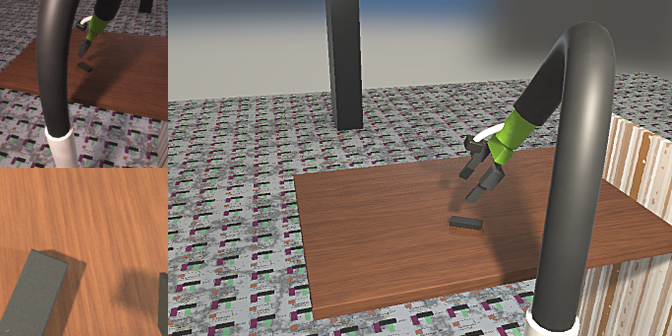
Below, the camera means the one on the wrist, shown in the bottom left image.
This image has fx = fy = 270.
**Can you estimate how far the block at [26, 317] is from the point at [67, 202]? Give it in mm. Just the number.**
89

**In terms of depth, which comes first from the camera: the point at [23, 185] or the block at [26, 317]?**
block at [26, 317]

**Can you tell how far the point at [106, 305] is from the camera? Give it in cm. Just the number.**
20.5

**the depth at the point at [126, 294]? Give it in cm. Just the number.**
21.0

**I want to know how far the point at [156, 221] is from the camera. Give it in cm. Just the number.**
22.8

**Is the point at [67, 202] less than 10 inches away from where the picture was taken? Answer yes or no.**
yes

